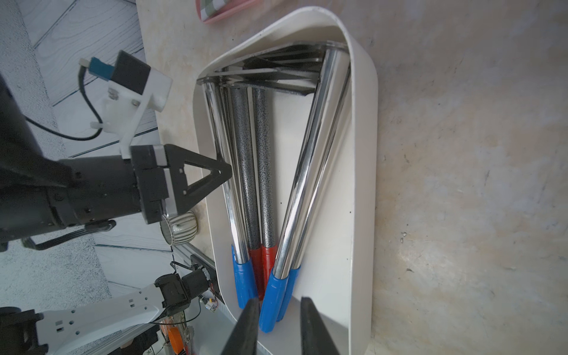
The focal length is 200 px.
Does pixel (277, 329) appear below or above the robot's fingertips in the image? below
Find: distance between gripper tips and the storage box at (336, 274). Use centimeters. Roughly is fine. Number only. 20
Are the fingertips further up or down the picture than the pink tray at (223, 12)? down
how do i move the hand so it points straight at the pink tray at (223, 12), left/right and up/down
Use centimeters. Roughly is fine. left by 9, then up by 18
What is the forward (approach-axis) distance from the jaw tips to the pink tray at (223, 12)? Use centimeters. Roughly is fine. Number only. 33
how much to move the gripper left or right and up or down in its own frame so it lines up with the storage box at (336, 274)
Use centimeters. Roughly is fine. right by 7, then down by 13
